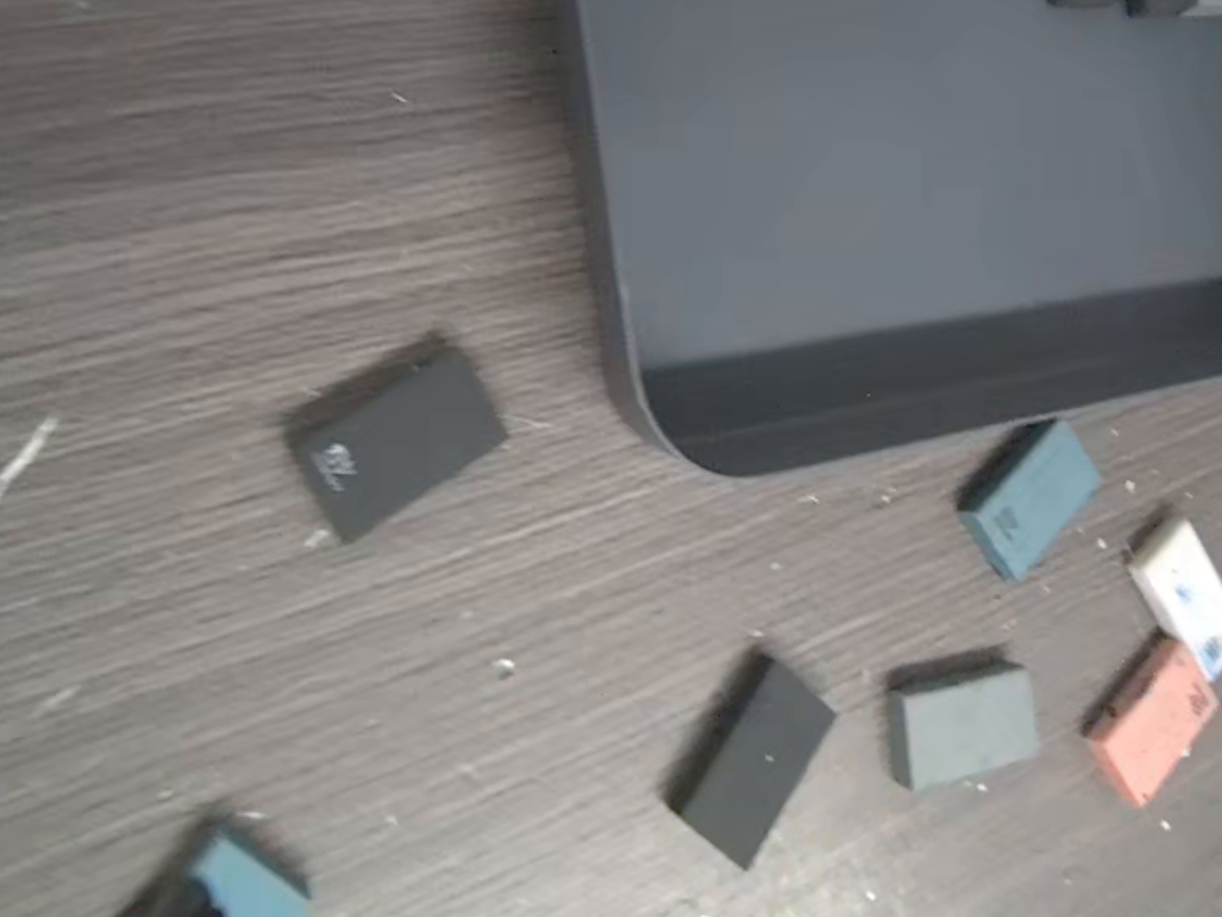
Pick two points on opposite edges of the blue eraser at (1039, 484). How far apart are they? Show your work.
Real size: about 4.7 cm
Edges: (979, 549), (1079, 441)
Apparent size = sqrt((1079 - 979)^2 + (549 - 441)^2) = 147 px
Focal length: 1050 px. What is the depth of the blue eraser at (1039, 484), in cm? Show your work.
Distance = focal length * real size / apparent size = 1050 * 4.7 / 147 = 33.6 cm
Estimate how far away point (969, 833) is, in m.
0.310
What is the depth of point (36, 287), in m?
0.225
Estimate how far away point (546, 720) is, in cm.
26.1
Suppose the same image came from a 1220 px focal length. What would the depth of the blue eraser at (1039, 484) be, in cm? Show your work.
Distance = focal length * real size / apparent size = 1220 * 4.7 / 147 = 39.0 cm
